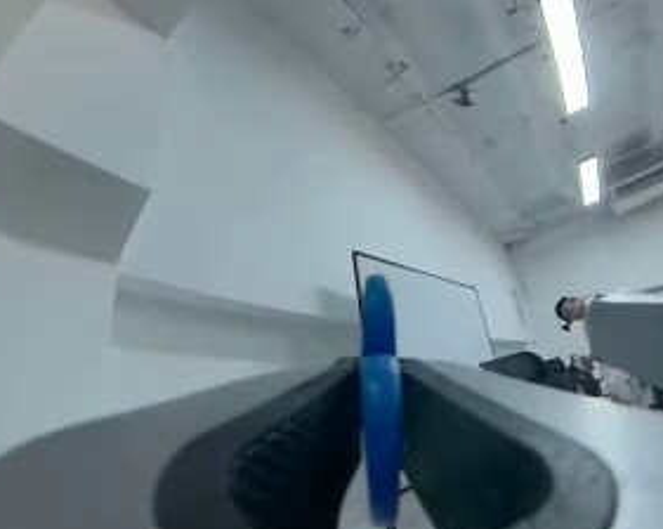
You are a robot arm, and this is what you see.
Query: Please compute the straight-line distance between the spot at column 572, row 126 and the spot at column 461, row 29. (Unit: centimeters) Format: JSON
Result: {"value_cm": 207}
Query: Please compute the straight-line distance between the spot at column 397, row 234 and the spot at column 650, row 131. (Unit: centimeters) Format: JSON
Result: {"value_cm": 397}
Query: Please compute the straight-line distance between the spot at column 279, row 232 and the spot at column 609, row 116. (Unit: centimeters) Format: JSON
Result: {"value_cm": 394}
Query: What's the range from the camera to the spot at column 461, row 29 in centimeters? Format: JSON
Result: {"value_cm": 199}
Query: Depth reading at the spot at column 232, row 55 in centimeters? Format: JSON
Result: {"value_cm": 140}
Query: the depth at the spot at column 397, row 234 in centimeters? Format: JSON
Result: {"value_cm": 219}
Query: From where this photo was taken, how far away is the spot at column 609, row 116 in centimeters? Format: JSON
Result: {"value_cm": 299}
